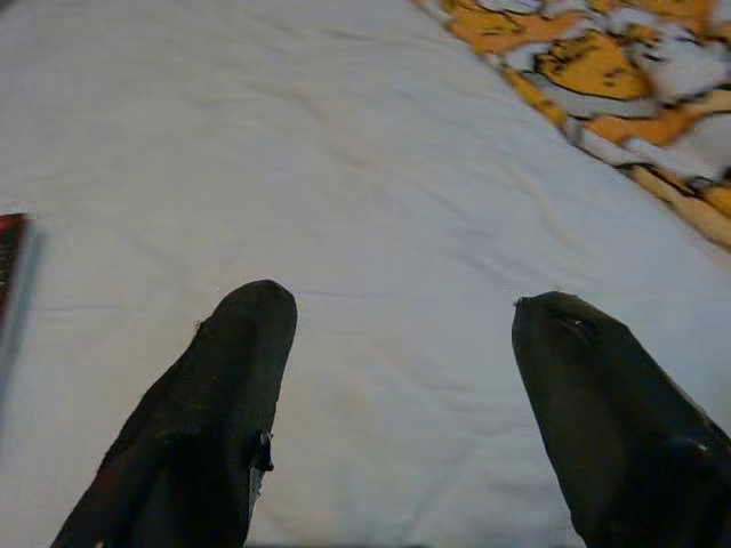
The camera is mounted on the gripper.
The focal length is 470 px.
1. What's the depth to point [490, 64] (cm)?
Around 56.6 cm.
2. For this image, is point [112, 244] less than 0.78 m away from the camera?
Yep.
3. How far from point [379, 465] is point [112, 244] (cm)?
Roughly 26.6 cm.
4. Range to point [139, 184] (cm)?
Around 42.0 cm.
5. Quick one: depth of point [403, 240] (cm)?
36.0 cm.
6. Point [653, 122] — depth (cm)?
It's about 43.7 cm away.
